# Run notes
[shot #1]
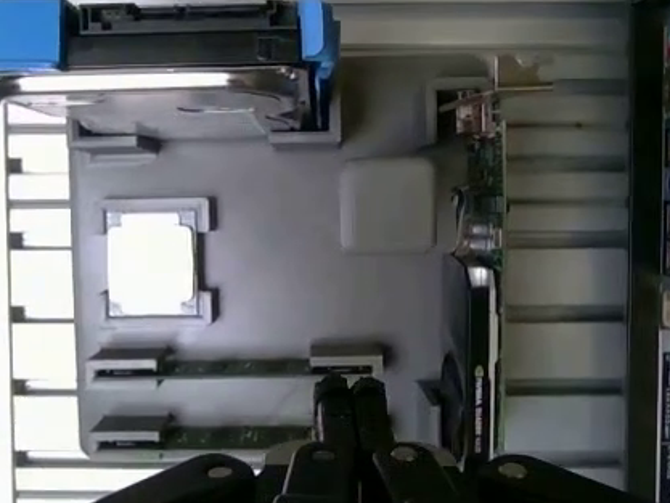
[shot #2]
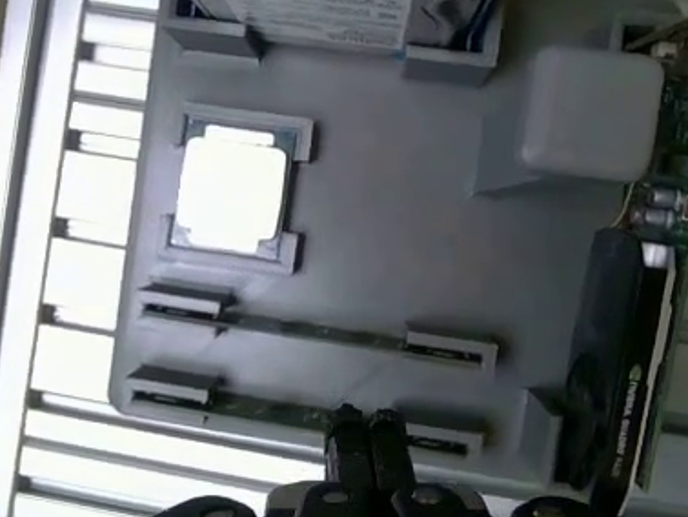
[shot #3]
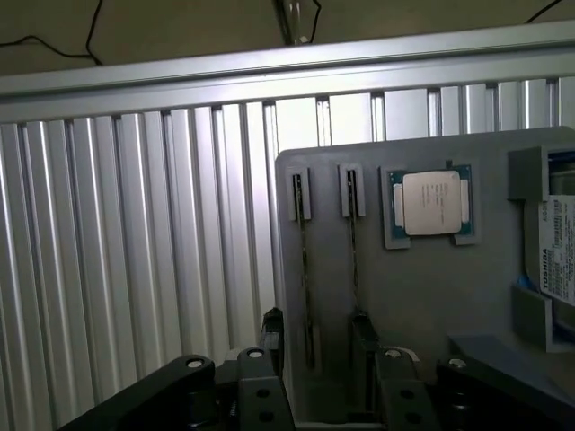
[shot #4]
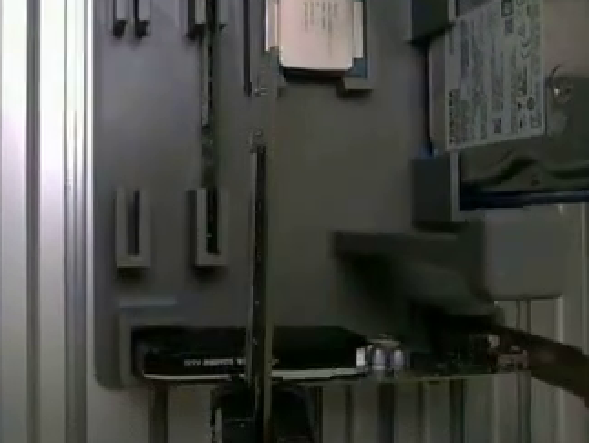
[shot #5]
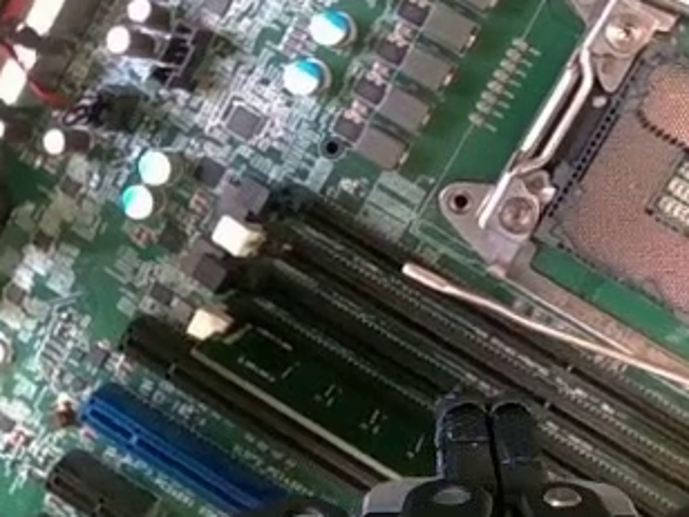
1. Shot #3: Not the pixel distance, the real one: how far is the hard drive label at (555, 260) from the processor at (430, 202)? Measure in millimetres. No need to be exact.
That's roughly 77 mm.
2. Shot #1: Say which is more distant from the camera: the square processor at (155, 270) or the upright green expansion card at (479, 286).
The square processor lies farther out.
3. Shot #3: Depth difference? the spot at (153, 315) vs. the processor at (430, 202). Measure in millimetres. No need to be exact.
I'd say 50 mm.
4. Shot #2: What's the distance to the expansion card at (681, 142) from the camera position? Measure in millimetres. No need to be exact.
Around 230 mm.
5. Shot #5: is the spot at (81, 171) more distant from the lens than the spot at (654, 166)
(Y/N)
Y
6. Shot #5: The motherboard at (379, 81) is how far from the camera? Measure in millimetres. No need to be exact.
Looks like 202 mm.
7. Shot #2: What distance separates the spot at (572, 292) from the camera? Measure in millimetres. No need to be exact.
About 298 mm from the camera.
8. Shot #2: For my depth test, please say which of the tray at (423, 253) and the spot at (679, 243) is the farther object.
The tray at (423, 253), it's more distant.
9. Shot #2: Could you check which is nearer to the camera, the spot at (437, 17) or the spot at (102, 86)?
Looks like the spot at (437, 17).
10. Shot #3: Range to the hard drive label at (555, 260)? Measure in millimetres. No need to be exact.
I'd say 205 mm.
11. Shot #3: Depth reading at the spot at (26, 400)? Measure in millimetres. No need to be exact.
That's 296 mm.
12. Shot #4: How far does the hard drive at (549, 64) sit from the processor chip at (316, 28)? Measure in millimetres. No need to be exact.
Best guess: 111 mm.
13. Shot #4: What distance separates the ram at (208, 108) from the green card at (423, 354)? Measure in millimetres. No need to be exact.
About 145 mm.
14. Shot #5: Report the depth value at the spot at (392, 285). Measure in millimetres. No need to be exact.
About 208 mm from the camera.
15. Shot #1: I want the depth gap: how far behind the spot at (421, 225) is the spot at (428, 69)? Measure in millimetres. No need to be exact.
It's 136 mm deeper.
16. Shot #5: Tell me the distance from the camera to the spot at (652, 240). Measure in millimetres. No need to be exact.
The depth is 193 mm.
